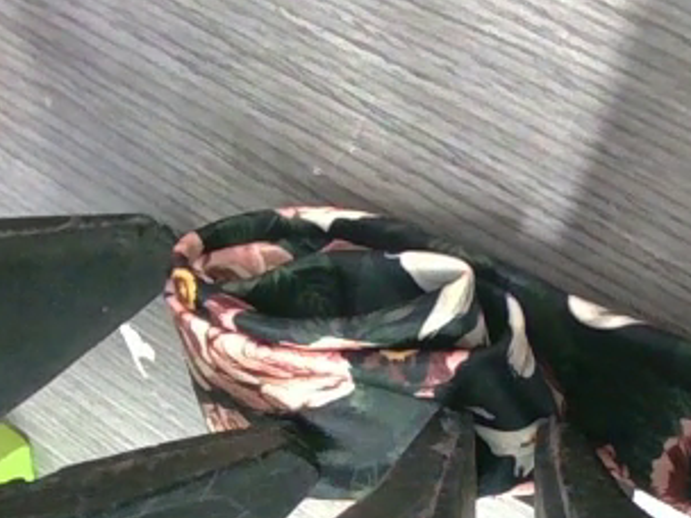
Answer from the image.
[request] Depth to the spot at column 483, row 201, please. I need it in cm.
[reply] 14.0
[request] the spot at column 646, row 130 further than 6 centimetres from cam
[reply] Yep.
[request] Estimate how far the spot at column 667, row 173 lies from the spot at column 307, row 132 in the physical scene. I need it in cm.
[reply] 5.9
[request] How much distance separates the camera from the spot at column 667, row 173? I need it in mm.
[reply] 118
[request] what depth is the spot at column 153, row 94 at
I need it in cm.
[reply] 17.6
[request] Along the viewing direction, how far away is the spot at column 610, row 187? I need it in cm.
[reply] 12.5
